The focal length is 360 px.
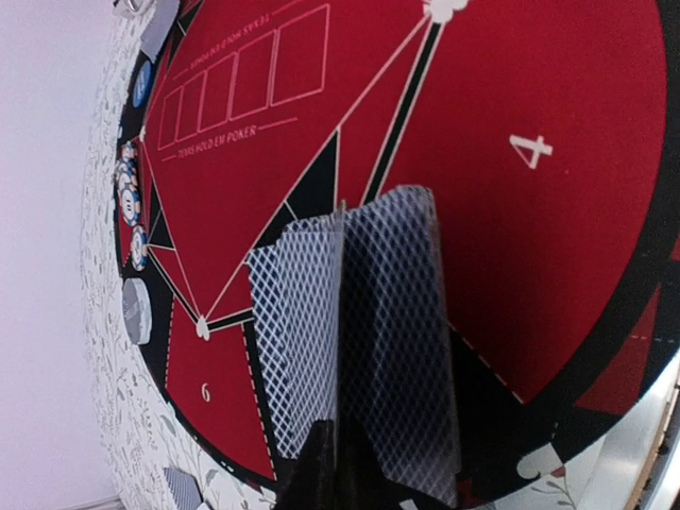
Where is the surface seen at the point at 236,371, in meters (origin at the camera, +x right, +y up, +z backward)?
(-0.055, -0.066, -0.184)

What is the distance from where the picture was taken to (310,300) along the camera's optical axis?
0.105m

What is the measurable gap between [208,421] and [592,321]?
222 mm

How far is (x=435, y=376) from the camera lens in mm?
88

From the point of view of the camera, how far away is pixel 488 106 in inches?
3.79

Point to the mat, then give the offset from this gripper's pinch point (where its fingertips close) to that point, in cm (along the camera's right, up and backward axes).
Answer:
[554, 214], offset (5.8, 6.1, 0.9)

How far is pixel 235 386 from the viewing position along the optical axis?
186mm

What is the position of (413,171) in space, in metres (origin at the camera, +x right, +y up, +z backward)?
(0.025, 0.025, -0.114)

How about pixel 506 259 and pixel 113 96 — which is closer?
pixel 506 259

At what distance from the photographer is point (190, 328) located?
0.719 ft

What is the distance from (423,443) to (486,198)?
72 millimetres

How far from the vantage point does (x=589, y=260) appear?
0.079 metres

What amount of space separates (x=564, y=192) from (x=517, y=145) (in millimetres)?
19

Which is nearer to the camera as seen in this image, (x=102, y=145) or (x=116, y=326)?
(x=116, y=326)

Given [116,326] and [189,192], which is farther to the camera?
[116,326]

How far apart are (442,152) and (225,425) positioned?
192mm

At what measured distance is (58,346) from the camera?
0.504 metres

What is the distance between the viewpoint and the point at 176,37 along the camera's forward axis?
25.5 cm
